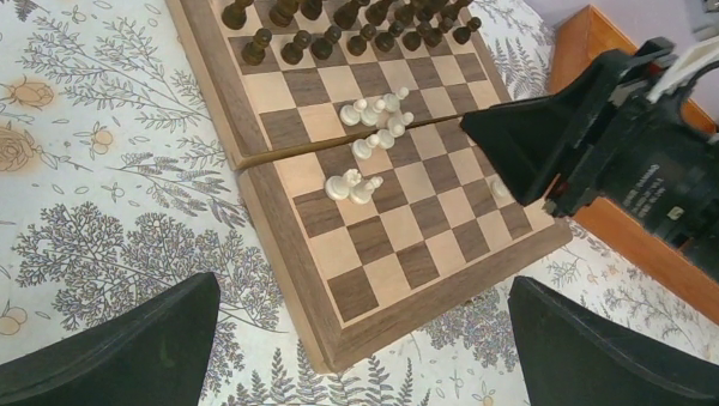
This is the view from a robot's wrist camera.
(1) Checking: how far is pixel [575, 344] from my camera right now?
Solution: Pixel [575, 344] is at a depth of 0.100 metres.
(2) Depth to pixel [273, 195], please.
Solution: From the lens, pixel [273, 195] is about 0.340 metres away.
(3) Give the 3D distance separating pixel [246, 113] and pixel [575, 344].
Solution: The actual distance between pixel [246, 113] and pixel [575, 344] is close to 0.291 metres.
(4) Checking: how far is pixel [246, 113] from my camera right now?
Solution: Pixel [246, 113] is at a depth of 0.351 metres.
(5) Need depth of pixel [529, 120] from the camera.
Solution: Pixel [529, 120] has a depth from the camera of 0.310 metres.
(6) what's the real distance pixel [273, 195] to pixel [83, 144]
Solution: The distance separating pixel [273, 195] and pixel [83, 144] is roughly 0.118 metres.
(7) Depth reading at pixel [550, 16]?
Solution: In camera coordinates, pixel [550, 16] has a depth of 0.641 metres.
